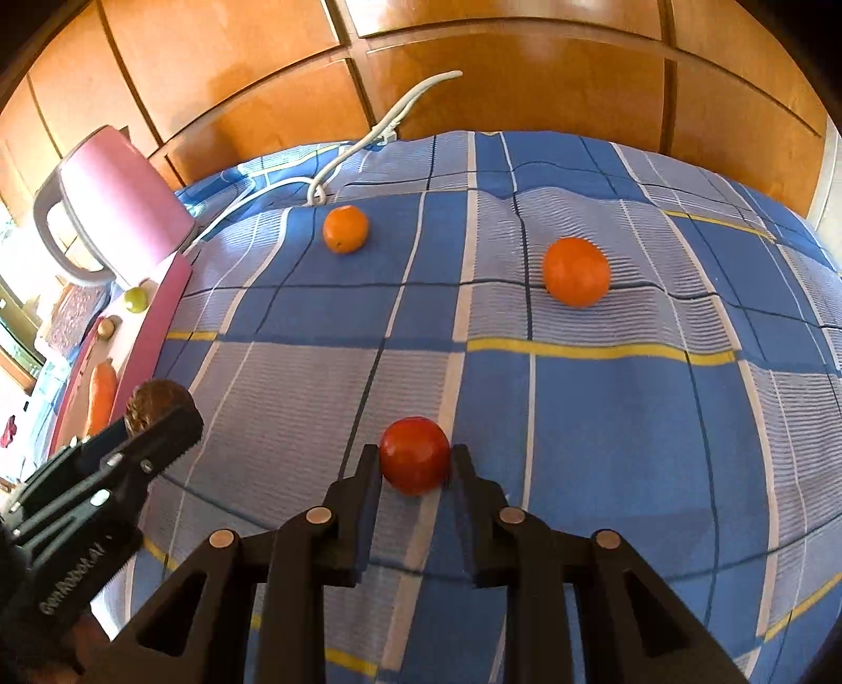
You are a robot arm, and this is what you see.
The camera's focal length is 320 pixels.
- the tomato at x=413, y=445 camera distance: 11.1 centimetres
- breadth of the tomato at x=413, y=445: 2.5 centimetres
